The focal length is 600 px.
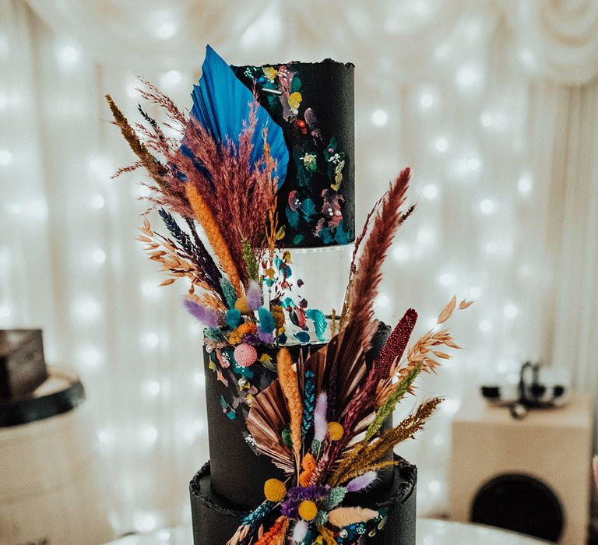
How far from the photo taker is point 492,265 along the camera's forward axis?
235cm

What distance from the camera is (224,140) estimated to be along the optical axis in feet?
2.51

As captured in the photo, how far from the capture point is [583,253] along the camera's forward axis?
7.64ft

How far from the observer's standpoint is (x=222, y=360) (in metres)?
0.79

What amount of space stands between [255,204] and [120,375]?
1454 mm

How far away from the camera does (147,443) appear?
2.06m

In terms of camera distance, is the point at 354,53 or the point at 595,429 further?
the point at 595,429

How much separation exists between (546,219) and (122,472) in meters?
1.80

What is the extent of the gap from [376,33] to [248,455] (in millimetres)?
1365

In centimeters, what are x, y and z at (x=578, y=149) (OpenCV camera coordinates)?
(106, -46, 229)

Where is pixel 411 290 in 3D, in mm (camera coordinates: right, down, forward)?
(429, 70, 2309)

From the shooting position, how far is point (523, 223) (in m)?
2.34

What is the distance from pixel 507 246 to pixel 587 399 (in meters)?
0.63

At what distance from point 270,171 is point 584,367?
204 cm

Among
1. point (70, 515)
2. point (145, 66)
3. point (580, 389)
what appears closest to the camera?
point (70, 515)

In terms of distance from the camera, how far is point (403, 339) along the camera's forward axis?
2.31 ft

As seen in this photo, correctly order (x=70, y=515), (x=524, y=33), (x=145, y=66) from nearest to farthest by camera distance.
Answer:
1. (x=70, y=515)
2. (x=145, y=66)
3. (x=524, y=33)

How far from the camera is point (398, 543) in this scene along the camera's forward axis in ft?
2.69

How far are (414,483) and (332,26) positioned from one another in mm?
1358

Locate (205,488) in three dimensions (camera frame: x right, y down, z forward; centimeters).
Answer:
(-14, 32, 89)

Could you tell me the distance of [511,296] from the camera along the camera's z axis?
2387 millimetres

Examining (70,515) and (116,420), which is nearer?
(70,515)

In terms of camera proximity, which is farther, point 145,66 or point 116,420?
point 116,420
